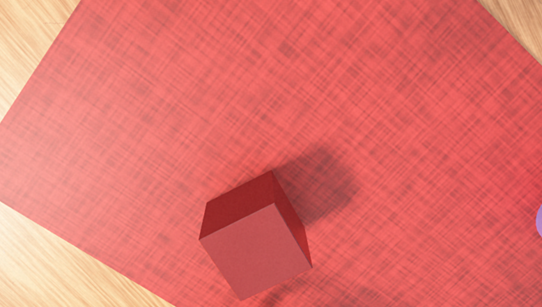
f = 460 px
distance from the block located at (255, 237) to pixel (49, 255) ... 16.2 cm
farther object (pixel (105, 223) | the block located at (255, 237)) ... pixel (105, 223)
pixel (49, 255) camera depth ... 33.0 cm
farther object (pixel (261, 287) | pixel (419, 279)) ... pixel (419, 279)
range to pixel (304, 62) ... 28.5 cm
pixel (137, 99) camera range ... 29.0 cm
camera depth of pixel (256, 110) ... 29.5 cm
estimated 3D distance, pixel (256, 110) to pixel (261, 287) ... 11.1 cm
